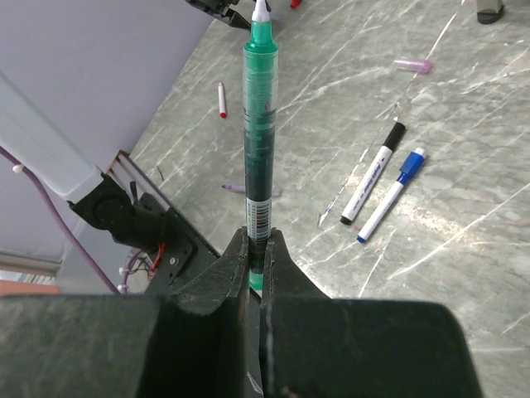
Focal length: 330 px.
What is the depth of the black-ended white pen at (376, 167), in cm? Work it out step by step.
True span ≈ 12.2 cm
Edges: (344, 223), (402, 124)
Apparent span = sqrt((402 - 344)^2 + (223 - 124)^2) = 115 px
Distance from the camera = focal length * true span / apparent span = 330 * 12.2 / 115 = 35.0 cm
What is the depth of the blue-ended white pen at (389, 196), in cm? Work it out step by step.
True span ≈ 10.9 cm
Edges: (359, 241), (422, 149)
Apparent span = sqrt((422 - 359)^2 + (241 - 149)^2) = 112 px
Distance from the camera = focal length * true span / apparent span = 330 * 10.9 / 112 = 32.1 cm
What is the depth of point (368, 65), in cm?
40.7
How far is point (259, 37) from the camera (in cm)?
8.1
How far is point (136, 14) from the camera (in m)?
0.636
